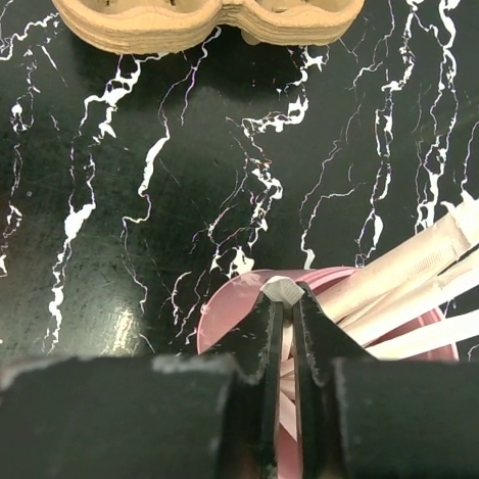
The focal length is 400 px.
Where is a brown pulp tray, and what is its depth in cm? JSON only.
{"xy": [118, 19], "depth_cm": 23.6}
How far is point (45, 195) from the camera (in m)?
0.274
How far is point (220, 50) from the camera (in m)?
0.325
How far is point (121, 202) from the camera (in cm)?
29.1
